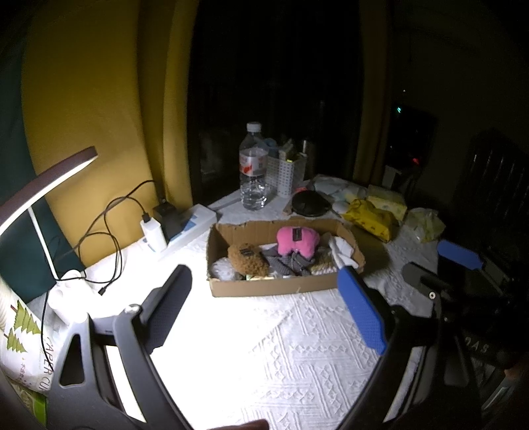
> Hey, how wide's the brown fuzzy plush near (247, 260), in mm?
I'd put it at 57 millimetres.
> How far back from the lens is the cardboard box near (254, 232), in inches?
Depth: 15.4 inches.
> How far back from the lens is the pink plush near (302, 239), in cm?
I'd say 34.1 centimetres.
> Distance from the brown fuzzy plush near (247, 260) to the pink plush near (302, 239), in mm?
It comes to 100 millimetres.
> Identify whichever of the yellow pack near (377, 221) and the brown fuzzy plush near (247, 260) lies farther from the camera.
It would be the yellow pack.
